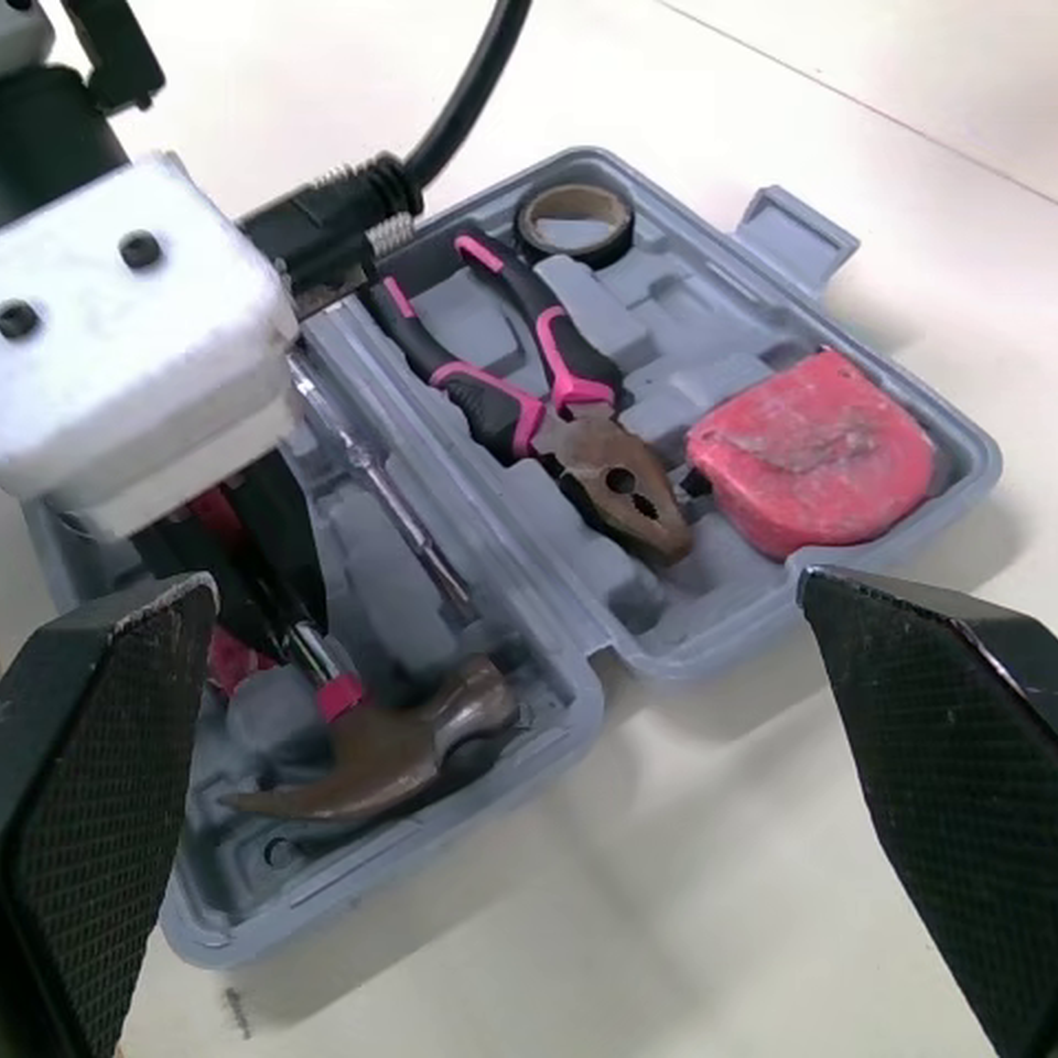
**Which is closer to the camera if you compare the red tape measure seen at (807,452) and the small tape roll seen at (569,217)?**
red tape measure

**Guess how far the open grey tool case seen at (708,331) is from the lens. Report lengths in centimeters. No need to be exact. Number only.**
28

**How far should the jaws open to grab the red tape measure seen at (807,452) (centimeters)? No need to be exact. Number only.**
6

